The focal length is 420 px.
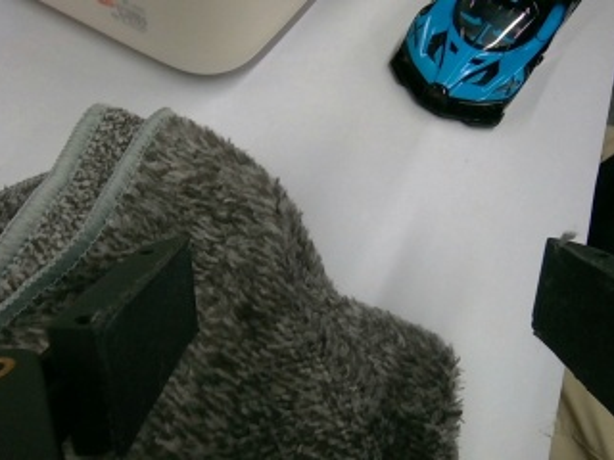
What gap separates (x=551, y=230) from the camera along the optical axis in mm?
193

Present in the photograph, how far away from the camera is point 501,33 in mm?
212

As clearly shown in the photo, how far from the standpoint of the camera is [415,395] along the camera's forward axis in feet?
0.410

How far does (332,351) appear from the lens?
0.114 metres

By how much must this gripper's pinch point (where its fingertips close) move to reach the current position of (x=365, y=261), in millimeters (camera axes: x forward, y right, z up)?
(67, 10, -6)

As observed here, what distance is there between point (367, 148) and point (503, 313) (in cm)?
9.8

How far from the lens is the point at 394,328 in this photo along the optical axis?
0.135 meters

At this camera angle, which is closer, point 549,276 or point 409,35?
point 549,276

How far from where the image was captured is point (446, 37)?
212 millimetres

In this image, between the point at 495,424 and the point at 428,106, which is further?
the point at 428,106

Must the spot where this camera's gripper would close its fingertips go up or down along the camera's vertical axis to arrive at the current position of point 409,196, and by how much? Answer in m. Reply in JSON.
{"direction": "up", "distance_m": 0.023}

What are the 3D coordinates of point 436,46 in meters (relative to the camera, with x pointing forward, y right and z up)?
(0.211, 0.067, 0.095)

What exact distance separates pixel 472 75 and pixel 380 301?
0.407ft

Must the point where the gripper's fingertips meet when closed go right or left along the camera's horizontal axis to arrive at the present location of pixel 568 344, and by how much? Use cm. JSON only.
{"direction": "right", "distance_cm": 3.1}

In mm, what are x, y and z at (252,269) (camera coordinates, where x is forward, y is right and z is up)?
(120, -15, -11)

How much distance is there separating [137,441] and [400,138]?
0.169m

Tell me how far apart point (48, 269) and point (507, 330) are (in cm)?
16.6

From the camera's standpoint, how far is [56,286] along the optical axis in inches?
4.40

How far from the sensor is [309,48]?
0.755 ft

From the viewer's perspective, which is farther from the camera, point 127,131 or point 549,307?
point 127,131

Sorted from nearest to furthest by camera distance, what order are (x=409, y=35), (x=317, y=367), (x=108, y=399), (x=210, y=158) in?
(x=108, y=399)
(x=317, y=367)
(x=210, y=158)
(x=409, y=35)

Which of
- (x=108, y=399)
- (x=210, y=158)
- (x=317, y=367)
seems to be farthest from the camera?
(x=210, y=158)

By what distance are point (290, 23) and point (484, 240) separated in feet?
0.526

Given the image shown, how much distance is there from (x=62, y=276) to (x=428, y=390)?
108 millimetres

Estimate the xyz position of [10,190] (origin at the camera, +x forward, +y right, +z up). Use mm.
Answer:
(159, -110, 15)

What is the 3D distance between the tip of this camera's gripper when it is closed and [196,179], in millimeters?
62

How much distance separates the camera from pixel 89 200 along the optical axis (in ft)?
0.412
